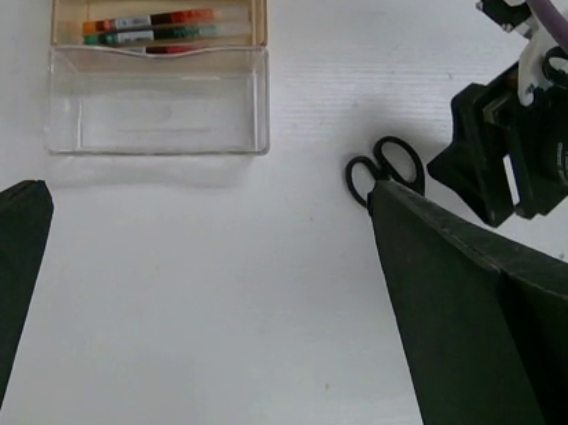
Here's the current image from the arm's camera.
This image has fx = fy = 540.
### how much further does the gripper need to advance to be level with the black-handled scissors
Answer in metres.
0.178 m.

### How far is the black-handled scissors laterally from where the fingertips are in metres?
Right 0.130 m.

